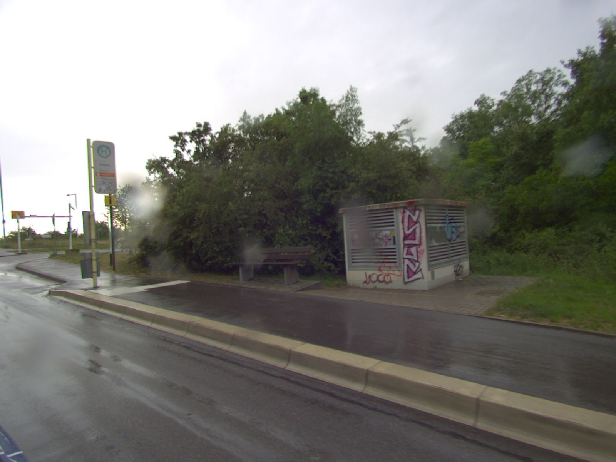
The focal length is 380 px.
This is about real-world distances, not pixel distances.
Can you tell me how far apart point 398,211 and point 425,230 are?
0.71m

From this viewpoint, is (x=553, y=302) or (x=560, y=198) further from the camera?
(x=560, y=198)

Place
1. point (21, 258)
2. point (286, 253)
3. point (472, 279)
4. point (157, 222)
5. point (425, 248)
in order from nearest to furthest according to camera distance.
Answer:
1. point (425, 248)
2. point (472, 279)
3. point (286, 253)
4. point (157, 222)
5. point (21, 258)

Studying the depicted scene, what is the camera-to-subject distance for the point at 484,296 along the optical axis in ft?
21.8

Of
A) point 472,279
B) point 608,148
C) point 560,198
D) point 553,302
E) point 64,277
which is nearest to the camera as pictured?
point 553,302

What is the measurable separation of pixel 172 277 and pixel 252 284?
270 cm

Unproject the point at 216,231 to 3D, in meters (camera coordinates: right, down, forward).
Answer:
(-2.50, 0.01, 10.29)

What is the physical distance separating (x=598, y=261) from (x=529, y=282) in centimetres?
481

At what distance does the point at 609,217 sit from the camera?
13.7m

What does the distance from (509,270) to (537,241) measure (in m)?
4.36

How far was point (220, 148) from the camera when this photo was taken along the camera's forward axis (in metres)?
15.1

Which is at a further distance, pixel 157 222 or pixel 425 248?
pixel 157 222

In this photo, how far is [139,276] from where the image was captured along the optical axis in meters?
11.5

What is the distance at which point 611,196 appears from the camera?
14.6 meters

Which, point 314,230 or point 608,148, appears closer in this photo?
point 314,230

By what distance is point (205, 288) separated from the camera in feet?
35.7

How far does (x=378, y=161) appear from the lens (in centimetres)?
1263

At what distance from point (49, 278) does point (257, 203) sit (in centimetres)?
765

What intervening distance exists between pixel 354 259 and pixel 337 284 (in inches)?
83.9

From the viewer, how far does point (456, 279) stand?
353 inches

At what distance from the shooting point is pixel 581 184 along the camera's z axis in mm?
14294

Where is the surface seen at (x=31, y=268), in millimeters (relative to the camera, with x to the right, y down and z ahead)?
(-10741, 1425, 14363)

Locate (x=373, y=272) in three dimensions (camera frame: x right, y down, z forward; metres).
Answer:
(1.49, 0.93, 8.89)
